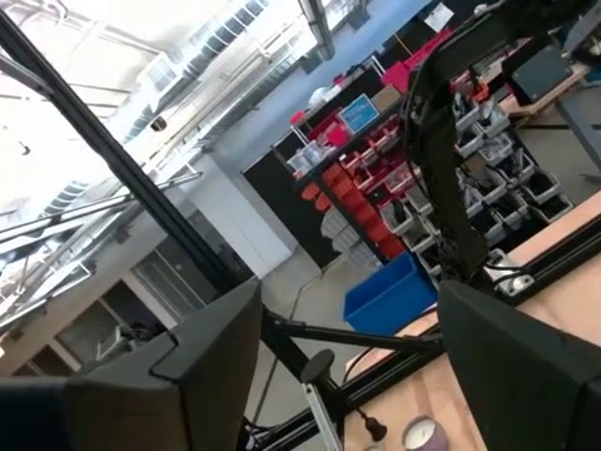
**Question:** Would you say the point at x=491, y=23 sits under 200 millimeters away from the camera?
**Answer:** no

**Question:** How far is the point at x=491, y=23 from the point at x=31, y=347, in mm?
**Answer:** 6208 millimeters

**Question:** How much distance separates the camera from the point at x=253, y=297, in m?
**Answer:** 0.094 meters

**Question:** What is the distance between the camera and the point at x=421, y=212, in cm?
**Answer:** 227.3 centimeters

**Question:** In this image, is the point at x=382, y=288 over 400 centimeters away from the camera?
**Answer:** no

